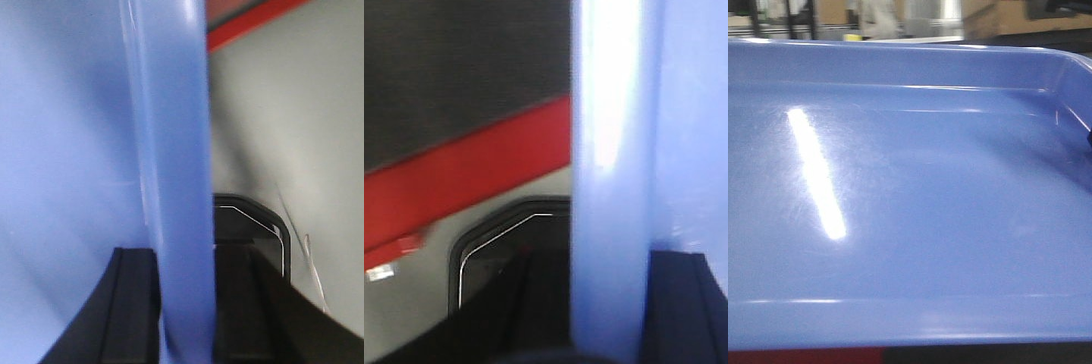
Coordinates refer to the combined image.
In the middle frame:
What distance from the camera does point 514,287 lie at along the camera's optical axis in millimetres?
100

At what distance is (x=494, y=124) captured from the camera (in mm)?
257

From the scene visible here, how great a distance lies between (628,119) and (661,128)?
0.115ft

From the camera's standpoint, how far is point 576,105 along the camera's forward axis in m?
0.093

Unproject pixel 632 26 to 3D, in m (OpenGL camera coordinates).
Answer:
(0.014, 0.025, -0.086)

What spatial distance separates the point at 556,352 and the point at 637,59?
0.161 feet

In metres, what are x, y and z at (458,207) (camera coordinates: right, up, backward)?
(-0.042, -0.013, -0.272)

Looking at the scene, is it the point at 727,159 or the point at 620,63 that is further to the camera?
the point at 727,159

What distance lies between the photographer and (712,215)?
14.2 cm

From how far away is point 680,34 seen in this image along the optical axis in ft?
0.418

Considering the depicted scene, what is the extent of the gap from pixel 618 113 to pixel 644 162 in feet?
0.038

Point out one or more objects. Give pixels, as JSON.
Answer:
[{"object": "red strip", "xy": [426, 208]}]

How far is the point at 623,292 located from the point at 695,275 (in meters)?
0.017

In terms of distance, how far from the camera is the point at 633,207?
98mm

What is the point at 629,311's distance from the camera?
0.097 meters

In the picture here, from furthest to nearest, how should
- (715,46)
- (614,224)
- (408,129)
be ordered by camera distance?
(408,129), (715,46), (614,224)

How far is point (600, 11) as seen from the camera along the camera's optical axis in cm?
8.5

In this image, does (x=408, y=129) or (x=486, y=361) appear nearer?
(x=486, y=361)
